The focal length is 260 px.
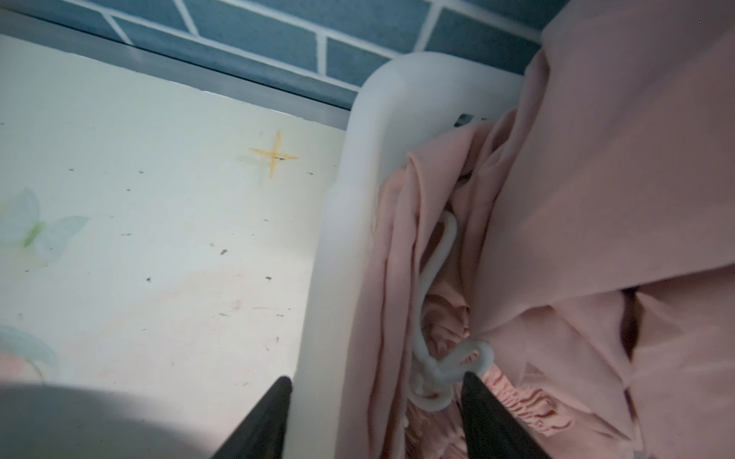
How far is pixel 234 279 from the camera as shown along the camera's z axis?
0.582 ft

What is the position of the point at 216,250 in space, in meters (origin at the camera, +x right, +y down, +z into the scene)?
(-0.108, 0.007, 0.178)

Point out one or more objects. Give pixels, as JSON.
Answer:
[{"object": "white basket", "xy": [349, 199]}, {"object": "salmon pink shorts", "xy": [576, 199]}]

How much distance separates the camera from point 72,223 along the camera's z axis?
6.44 inches

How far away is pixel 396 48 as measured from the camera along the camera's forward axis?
6.68 inches

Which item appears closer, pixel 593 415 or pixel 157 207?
pixel 593 415

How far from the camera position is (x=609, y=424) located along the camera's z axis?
0.138 m

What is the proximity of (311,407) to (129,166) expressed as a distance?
20.1 centimetres

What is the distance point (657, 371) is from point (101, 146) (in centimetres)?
34.2

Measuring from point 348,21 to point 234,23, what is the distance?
0.079m

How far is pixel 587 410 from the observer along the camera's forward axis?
0.462 ft

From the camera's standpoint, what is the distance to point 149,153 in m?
0.180

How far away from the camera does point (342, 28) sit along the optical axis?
163 mm

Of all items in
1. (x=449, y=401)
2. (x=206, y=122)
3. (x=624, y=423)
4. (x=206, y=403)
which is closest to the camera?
(x=449, y=401)

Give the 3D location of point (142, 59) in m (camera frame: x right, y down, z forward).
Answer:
(-0.174, -0.127, 0.195)

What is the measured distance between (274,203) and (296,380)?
13.8 centimetres

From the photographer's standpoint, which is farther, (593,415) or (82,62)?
(82,62)

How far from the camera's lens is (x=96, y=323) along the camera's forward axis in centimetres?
15.8
